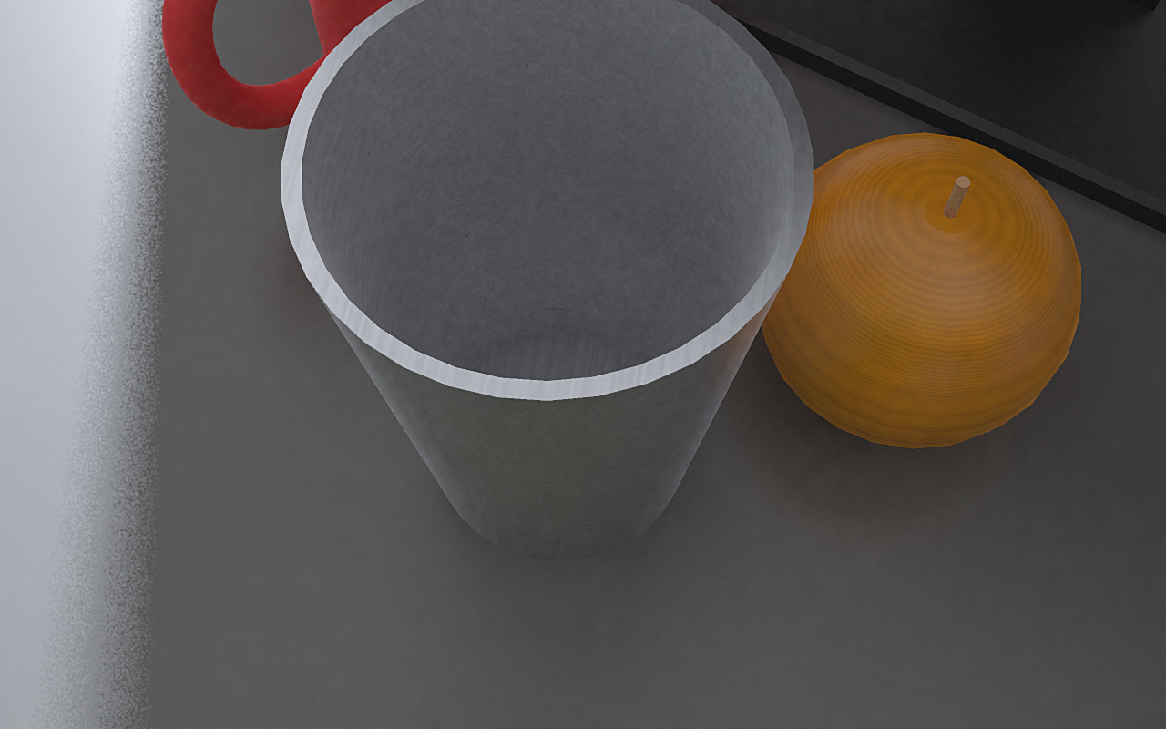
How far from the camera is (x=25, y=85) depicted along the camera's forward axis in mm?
341

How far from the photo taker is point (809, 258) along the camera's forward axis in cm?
26.0

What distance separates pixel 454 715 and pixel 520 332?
0.085 metres

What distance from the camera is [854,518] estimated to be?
0.946 ft

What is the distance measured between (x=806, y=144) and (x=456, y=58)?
0.210 feet

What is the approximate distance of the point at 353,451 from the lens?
29.6 centimetres

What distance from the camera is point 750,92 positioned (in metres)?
0.214

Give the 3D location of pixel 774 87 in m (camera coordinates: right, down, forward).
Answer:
(0.030, -0.043, 0.207)

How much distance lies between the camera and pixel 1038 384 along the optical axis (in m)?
0.262

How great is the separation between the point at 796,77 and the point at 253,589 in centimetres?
18.2

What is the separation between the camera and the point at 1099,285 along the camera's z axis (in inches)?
12.35

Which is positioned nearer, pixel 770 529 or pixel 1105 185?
pixel 770 529

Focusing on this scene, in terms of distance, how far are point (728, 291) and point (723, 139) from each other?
2.9 centimetres

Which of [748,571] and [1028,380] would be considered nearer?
[1028,380]

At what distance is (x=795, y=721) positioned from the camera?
0.884ft

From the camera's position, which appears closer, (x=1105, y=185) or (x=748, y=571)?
(x=748, y=571)

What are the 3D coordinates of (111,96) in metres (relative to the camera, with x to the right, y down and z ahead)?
(-0.119, -0.068, 0.339)
